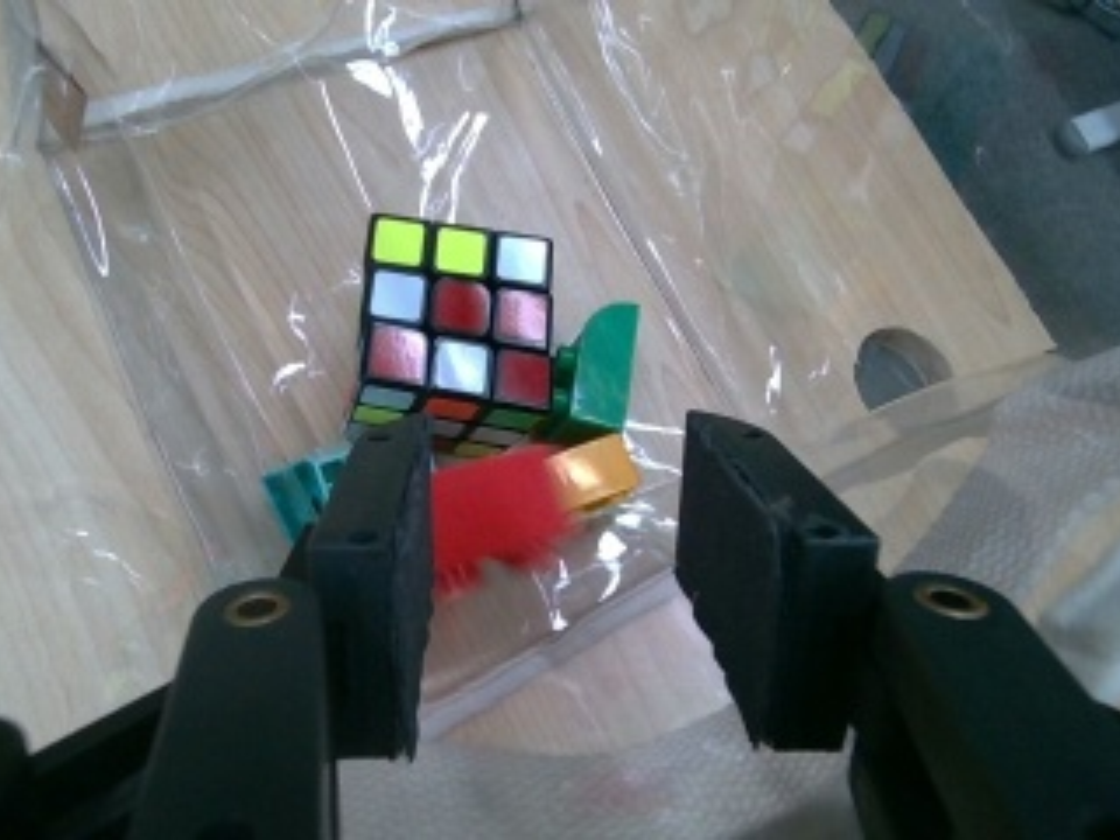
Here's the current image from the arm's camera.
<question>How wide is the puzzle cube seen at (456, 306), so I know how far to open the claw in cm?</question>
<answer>about 5.3 centimeters</answer>
